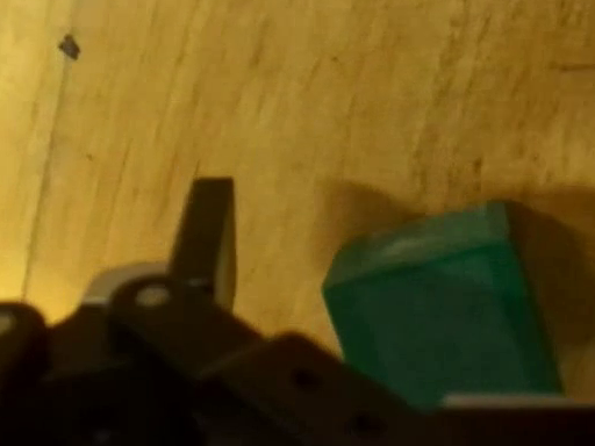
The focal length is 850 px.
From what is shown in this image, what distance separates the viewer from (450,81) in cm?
18.4

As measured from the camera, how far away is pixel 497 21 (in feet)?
0.589

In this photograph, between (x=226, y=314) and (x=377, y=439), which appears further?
(x=226, y=314)

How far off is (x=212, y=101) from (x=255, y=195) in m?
0.024

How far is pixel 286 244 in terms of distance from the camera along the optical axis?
200 mm

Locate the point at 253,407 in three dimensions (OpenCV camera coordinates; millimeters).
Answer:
(-4, 19, 88)

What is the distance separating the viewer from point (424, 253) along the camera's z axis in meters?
0.167

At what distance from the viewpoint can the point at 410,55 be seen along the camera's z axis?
0.185 metres

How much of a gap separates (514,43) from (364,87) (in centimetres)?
3.4

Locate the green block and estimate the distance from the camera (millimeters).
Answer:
[441, 314], 164 millimeters

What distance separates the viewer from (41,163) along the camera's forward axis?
20.8 centimetres

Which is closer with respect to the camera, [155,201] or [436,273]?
[436,273]

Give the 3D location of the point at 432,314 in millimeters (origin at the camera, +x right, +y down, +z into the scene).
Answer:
(26, 17, 164)

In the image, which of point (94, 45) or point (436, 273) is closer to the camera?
point (436, 273)

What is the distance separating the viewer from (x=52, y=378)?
4.29 inches

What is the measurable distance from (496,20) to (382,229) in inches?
2.07

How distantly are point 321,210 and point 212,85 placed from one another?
0.126 ft

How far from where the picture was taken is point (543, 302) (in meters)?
0.191
